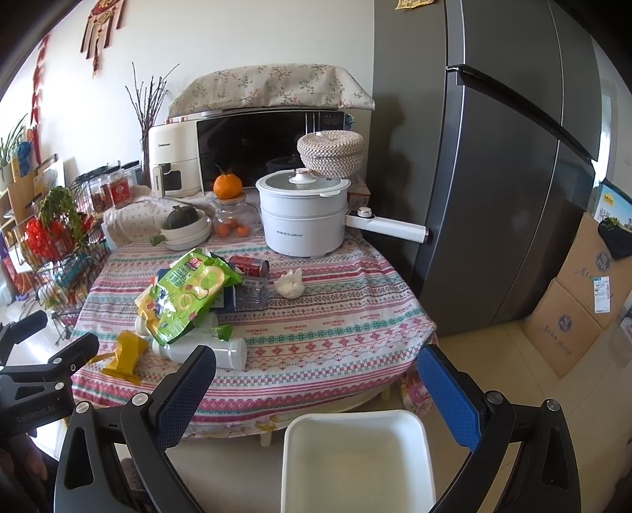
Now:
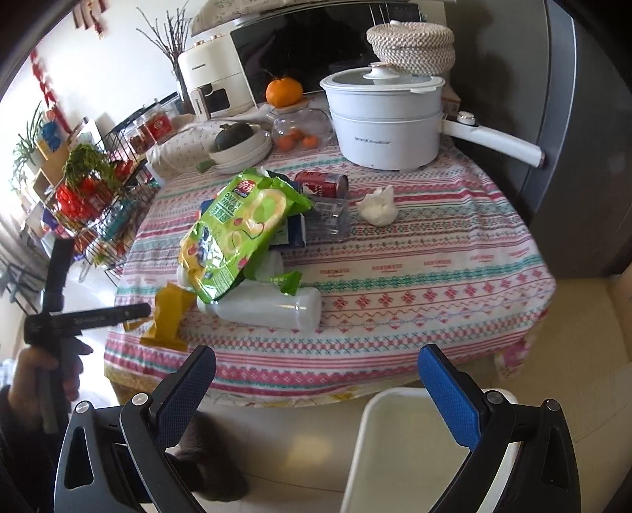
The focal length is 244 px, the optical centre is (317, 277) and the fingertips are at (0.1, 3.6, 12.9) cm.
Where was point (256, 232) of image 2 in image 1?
[202, 295]
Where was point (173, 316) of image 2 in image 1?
[131, 356]
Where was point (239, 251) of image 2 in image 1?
[189, 308]
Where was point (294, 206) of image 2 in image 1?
[229, 279]
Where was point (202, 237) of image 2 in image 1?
[159, 296]
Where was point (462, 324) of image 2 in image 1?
[353, 361]
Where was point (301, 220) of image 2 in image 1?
[233, 291]
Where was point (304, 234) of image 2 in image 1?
[235, 302]
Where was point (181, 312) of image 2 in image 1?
[138, 354]
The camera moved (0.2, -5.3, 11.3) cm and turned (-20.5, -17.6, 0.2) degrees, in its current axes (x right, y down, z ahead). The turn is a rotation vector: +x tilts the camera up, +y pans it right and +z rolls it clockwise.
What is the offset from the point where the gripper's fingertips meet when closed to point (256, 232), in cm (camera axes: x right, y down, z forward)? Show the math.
In image 1: (202, 295)
Lens distortion: too large to triangulate
Estimated depth ≈ 26.1 cm
Right of the camera ≈ -6.8 cm
Down from the camera ≈ -4.9 cm
From the fingertips = (right, down, depth) - fingertips = (-6.8, -4.9, 26.1) - (0.1, 3.6, 12.9) = (-6.9, -8.5, 13.2) cm
If I closed now, would that point be between the fingertips? no
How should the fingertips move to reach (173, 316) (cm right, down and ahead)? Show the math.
In image 1: (131, 356)
Lens distortion: too large to triangulate
Estimated depth ≈ 28.9 cm
Right of the camera ≈ -19.8 cm
Down from the camera ≈ 5.4 cm
From the fingertips = (right, down, depth) - fingertips = (-19.8, 5.4, 28.9) - (0.1, 3.6, 12.9) = (-19.9, 1.8, 16.0) cm
If I closed now, would that point be between the fingertips? no
